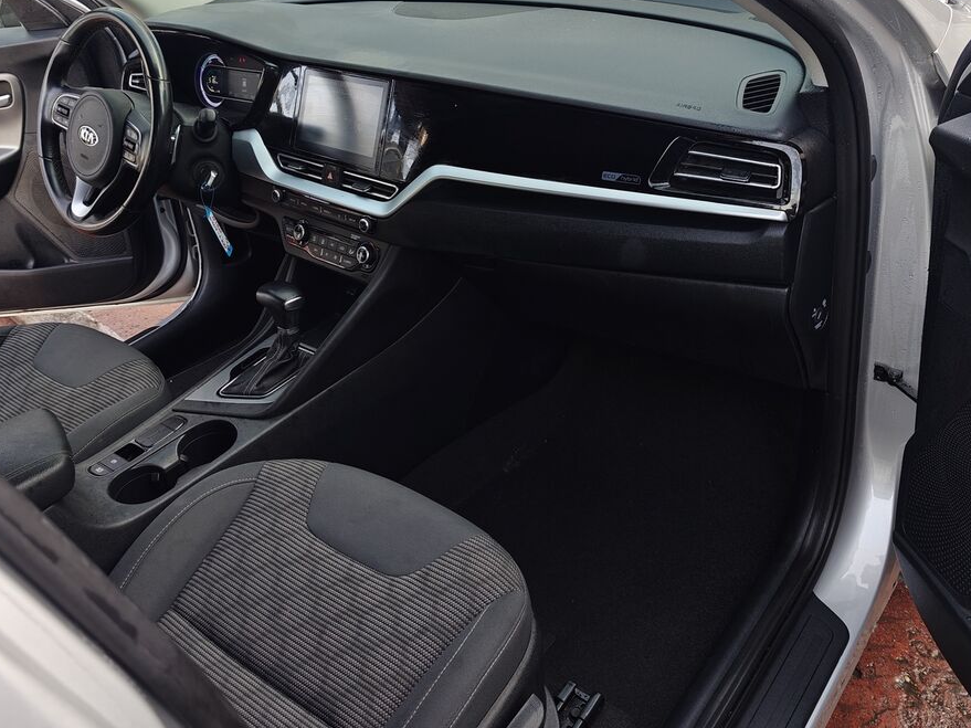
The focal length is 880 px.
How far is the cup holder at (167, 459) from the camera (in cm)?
125.6
